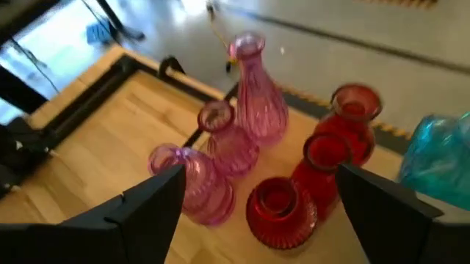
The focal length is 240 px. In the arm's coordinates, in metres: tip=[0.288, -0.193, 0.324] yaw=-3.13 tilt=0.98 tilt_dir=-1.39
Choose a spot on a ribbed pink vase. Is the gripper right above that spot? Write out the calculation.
Ribbed pink vase: at (209, 197)
Going straight down, the gripper lands at: (277, 210)
Gap right in the picture ≈ -0.069 m
Gap up in the picture ≈ 0.031 m
Picture right, in the arm's axes = (cos(yaw), sin(yaw)) = (cos(-3.13), sin(-3.13)) = (-1.000, -0.012)
Picture up, in the arm's axes = (-sin(yaw), cos(yaw)) = (0.012, -1.000)
Move = gap right · picture right + gap up · picture up = -0.069 · (-1.000, -0.012) + 0.031 · (0.012, -1.000) = (0.069, -0.030) m
Target = tip + move = (0.288, -0.193) + (0.069, -0.030) = (0.357, -0.223) m
Distance to move = √(0.069² + (-0.030)²) = 0.075 m
Lined up (within 0.02 m)? 0.075 ≥ 0.02, so no
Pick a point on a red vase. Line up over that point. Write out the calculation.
Red vase: at (356, 103)
Going straight down, the gripper lands at: (277, 210)
Gap right in the picture ≈ 0.079 m
Gap up in the picture ≈ 0.100 m
Picture right, in the arm's axes = (cos(yaw), sin(yaw)) = (cos(-3.13), sin(-3.13)) = (-1.000, -0.012)
Picture up, in the arm's axes = (-sin(yaw), cos(yaw)) = (0.012, -1.000)
Move = gap right · picture right + gap up · picture up = 0.079 · (-1.000, -0.012) + 0.100 · (0.012, -1.000) = (-0.078, -0.101) m
Target = tip + move = (0.288, -0.193) + (-0.078, -0.101) = (0.210, -0.294) m
Distance to move = √((-0.078)² + (-0.101)²) = 0.128 m
Lined up to begin with (within 0.02 m)? 0.128 ≥ 0.02, so no
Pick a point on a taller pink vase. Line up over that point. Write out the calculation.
Taller pink vase: at (261, 106)
Going straight down, the gripper lands at: (277, 210)
Gap right in the picture ≈ -0.012 m
Gap up in the picture ≈ 0.135 m
Picture right, in the arm's axes = (cos(yaw), sin(yaw)) = (cos(-3.13), sin(-3.13)) = (-1.000, -0.012)
Picture up, in the arm's axes = (-sin(yaw), cos(yaw)) = (0.012, -1.000)
Move = gap right · picture right + gap up · picture up = -0.012 · (-1.000, -0.012) + 0.135 · (0.012, -1.000) = (0.014, -0.135) m
Target = tip + move = (0.288, -0.193) + (0.014, -0.135) = (0.302, -0.328) m
Distance to move = √(0.014² + (-0.135)²) = 0.136 m
Lined up to begin with (within 0.02 m)? 0.136 ≥ 0.02, so no
